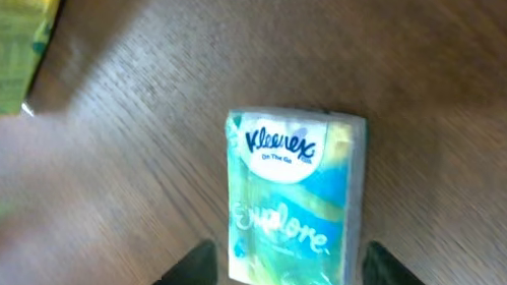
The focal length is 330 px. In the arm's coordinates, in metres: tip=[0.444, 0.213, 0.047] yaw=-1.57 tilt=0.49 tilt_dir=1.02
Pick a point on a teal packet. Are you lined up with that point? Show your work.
Teal packet: pixel (297, 149)
Spot straight below the gripper: (314, 226)
Offset right in the image ≈ -0.008 m
Offset up in the image ≈ 0.027 m
Image right, in the arm's axes = (cos(yaw), sin(yaw)) = (cos(-1.57), sin(-1.57)) = (0.001, -1.000)
Image up, in the arm's axes = (-sin(yaw), cos(yaw)) = (1.000, 0.001)
Move = offset right * image right + offset up * image up = -0.008 * (0.001, -1.000) + 0.027 * (1.000, 0.001) = (0.027, 0.008) m
New position = tip + move = (0.444, 0.213) + (0.027, 0.008) = (0.471, 0.221) m
Distance to move = sqrt(0.027^2 + 0.008^2) = 0.028 m
Lined up (within 0.02 m)? 0.028 >= 0.02, so no
